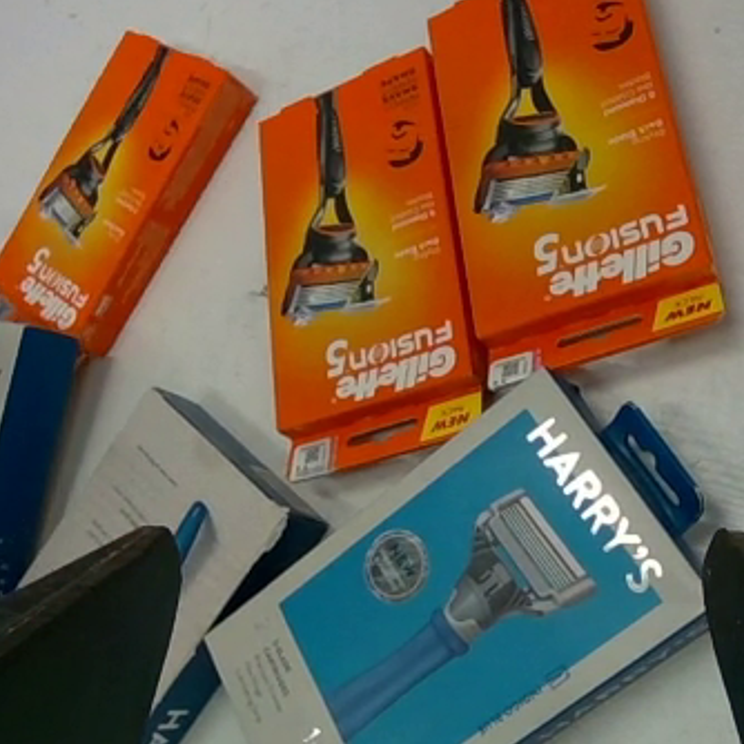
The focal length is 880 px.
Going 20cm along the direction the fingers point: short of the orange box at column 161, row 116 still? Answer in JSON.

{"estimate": true}

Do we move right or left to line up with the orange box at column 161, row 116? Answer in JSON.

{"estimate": "left"}

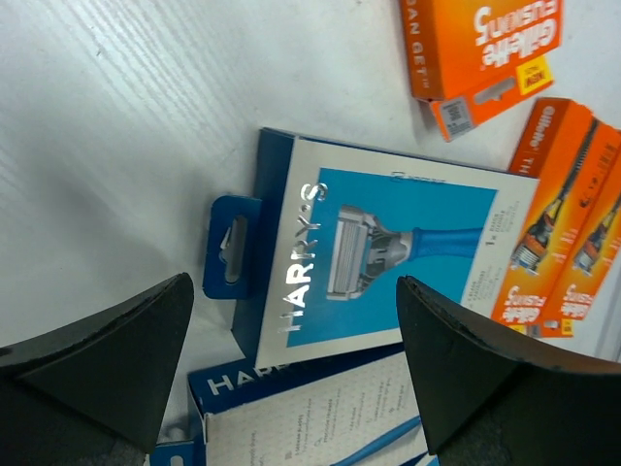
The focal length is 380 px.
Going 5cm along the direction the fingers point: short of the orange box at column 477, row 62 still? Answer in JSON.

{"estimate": true}

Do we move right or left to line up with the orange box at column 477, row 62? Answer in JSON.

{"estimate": "right"}

